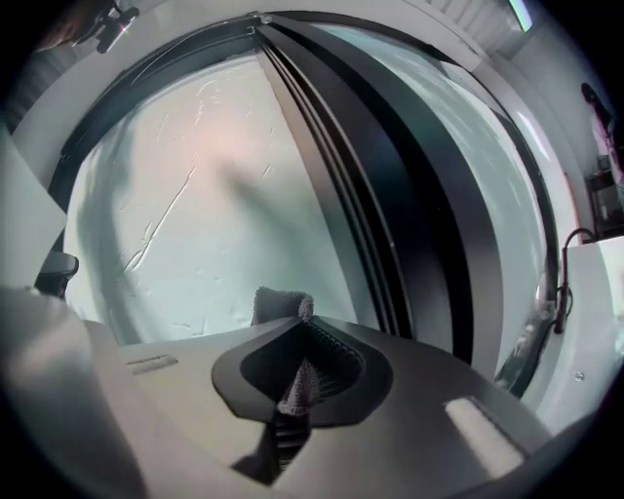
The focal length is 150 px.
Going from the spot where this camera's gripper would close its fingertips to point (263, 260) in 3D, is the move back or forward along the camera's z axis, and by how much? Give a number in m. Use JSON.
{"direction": "forward", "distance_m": 0.037}

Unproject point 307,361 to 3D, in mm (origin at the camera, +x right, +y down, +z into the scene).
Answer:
(-3, 91, 96)

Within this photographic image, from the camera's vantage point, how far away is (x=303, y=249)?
148mm

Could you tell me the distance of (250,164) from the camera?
158 mm

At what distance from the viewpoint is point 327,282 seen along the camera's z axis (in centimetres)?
14.6

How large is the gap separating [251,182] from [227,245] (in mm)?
75

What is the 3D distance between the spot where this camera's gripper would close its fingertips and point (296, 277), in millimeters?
43

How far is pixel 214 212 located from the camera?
14.7 cm

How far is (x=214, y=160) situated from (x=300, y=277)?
0.18m

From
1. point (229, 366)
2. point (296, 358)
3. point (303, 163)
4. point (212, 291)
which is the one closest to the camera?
point (229, 366)

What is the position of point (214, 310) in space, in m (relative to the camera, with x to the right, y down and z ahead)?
(-0.103, 0.070, 0.131)

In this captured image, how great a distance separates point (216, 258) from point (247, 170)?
0.355ft

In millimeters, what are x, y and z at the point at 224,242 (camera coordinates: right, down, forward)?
(-92, -2, 143)

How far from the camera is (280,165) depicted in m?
0.16

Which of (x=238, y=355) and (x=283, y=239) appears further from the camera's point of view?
(x=283, y=239)

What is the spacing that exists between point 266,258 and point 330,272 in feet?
0.22

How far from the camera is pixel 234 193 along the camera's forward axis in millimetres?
151

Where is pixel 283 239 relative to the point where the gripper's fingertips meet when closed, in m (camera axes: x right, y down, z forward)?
(-0.022, -0.058, 0.042)

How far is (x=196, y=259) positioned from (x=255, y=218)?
0.08 meters

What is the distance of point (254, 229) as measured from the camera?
0.15 metres

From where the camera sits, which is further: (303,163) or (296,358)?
(303,163)

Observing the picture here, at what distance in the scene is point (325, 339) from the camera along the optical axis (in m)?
0.08

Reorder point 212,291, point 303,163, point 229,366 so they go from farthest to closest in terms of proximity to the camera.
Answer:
point 303,163
point 212,291
point 229,366

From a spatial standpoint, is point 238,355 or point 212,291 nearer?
point 238,355

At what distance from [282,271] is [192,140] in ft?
0.79

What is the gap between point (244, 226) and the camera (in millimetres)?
147

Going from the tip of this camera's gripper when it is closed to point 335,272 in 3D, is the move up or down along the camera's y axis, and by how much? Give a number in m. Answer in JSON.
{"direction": "up", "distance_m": 0.024}
